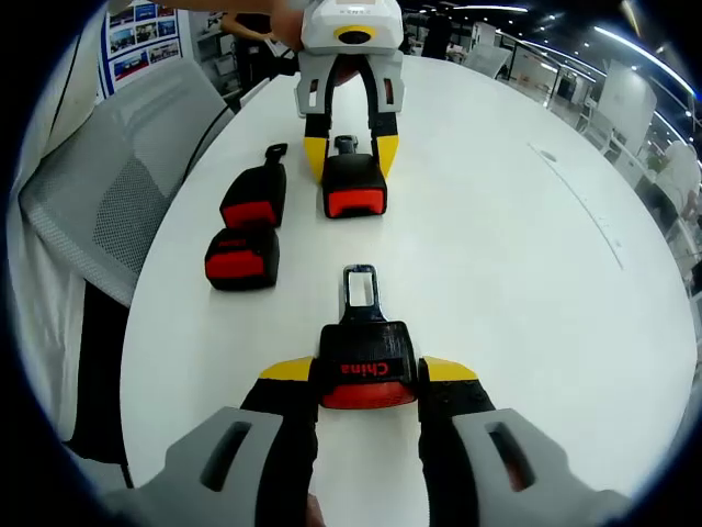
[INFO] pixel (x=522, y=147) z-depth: 29.2 cm
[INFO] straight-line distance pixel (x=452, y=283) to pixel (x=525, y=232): 11.8 cm
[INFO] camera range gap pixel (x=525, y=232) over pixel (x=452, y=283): 3.3 cm
